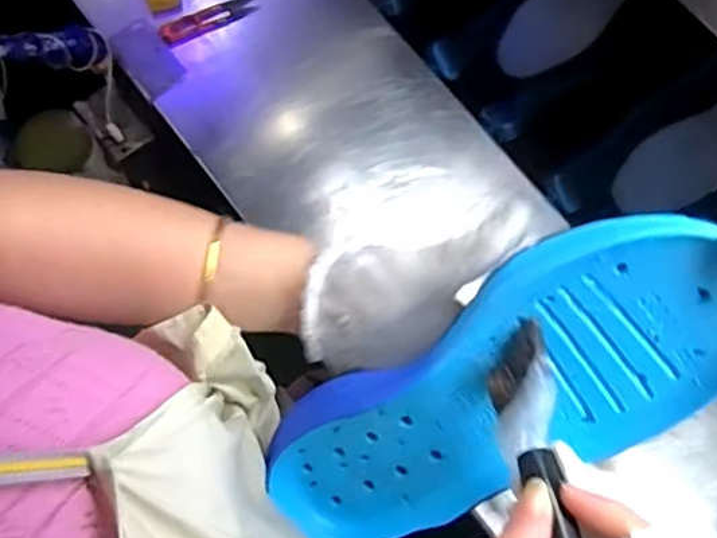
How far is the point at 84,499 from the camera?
0.250m

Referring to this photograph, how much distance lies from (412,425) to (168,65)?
541mm

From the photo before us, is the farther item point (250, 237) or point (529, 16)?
point (529, 16)

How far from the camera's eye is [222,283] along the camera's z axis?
1.291ft

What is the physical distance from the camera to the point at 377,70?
76.1cm

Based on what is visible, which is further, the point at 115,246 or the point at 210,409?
the point at 115,246

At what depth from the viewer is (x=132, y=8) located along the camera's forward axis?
0.788 m

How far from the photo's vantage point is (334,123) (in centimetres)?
74.4

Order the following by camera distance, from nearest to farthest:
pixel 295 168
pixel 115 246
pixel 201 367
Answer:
pixel 201 367
pixel 115 246
pixel 295 168

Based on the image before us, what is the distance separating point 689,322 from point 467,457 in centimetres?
12.7

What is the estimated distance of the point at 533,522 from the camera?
28.3cm

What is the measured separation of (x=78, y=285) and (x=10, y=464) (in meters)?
0.158

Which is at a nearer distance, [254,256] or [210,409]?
[210,409]

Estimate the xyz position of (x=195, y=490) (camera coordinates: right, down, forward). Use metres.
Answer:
(-0.060, 0.082, 0.282)

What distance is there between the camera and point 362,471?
0.394 meters

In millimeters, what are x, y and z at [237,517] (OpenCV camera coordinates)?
(-47, 96, 297)

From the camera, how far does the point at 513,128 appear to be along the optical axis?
78.4cm

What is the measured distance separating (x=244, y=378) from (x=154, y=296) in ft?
0.204

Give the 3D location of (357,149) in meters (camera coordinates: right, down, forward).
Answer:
(-0.001, -0.116, 0.729)

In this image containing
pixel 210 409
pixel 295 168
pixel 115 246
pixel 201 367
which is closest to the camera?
pixel 210 409

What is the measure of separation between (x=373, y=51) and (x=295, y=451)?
495mm

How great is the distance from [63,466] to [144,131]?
63.0 centimetres

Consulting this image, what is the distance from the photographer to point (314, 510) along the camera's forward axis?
40.9cm
